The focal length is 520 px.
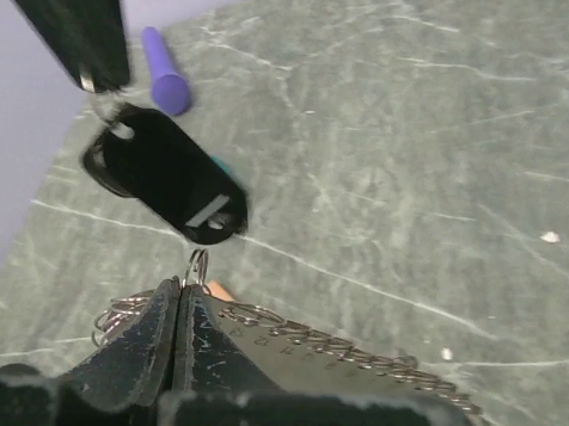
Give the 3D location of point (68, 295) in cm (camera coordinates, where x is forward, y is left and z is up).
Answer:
(56.0, 24.7, -9.4)

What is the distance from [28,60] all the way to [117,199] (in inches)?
11.57

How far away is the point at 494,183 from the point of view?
0.420m

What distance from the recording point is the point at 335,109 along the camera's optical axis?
54.2 centimetres

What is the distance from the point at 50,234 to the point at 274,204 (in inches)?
12.97

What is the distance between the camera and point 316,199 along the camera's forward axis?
1.590 ft

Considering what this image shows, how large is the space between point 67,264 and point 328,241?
33.2cm

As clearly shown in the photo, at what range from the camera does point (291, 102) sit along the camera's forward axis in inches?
22.79

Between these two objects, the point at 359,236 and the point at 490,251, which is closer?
the point at 490,251

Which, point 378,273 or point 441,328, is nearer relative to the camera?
point 441,328

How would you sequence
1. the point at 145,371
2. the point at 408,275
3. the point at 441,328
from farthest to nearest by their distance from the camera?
1. the point at 408,275
2. the point at 441,328
3. the point at 145,371

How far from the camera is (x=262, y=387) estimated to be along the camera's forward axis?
77 millimetres

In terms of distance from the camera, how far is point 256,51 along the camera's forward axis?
0.666 meters

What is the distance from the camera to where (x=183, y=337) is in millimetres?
99

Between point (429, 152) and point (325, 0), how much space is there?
0.981 ft

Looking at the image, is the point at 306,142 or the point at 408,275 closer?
the point at 408,275

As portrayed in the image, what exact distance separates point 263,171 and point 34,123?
411 mm

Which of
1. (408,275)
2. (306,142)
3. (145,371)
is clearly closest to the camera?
(145,371)

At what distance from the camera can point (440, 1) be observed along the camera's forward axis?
1.853ft

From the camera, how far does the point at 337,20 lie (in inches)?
24.62

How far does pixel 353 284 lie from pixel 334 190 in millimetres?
100

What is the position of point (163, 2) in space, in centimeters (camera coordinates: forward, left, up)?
(83.2, 19.9, 34.3)

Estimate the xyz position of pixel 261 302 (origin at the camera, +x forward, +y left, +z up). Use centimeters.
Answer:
(44.5, 2.1, -7.7)
